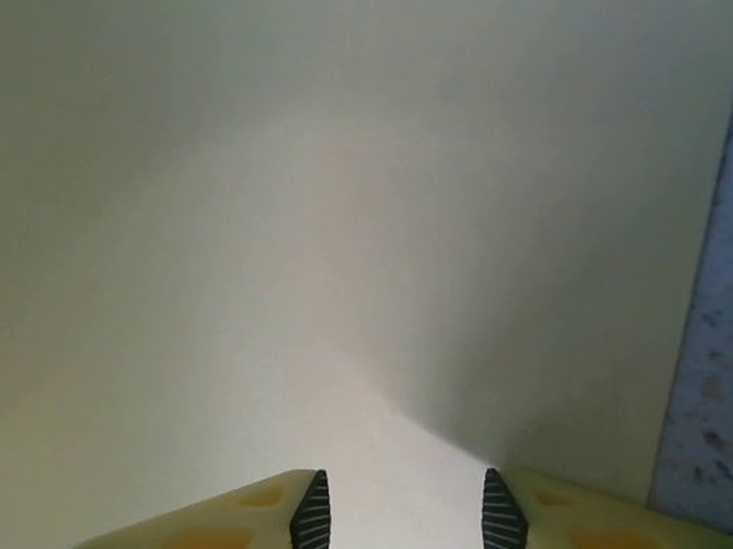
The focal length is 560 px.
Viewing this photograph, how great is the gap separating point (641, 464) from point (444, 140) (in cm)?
5.5

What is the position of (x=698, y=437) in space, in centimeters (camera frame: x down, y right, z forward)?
(2.0, 4.1, 6.6)

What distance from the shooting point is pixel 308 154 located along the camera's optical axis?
113 millimetres

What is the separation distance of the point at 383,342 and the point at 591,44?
62 mm

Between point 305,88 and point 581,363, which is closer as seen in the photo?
point 581,363

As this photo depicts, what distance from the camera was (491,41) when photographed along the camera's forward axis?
7.8cm

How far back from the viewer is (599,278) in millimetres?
72

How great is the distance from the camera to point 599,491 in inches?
3.07

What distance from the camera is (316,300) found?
121mm

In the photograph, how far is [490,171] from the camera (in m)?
0.082

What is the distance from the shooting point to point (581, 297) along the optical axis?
75 millimetres

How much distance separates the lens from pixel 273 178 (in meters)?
0.124

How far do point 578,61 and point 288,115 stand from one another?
0.063 meters

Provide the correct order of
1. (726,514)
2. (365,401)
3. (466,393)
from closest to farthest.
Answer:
(726,514) → (466,393) → (365,401)

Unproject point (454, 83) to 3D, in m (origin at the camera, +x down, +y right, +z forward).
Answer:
(-0.029, 0.013, 0.084)

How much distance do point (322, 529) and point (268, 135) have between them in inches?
3.14

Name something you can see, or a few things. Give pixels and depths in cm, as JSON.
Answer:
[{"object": "paper", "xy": [340, 199], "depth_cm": 10.9}]

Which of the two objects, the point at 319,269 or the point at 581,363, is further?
the point at 319,269
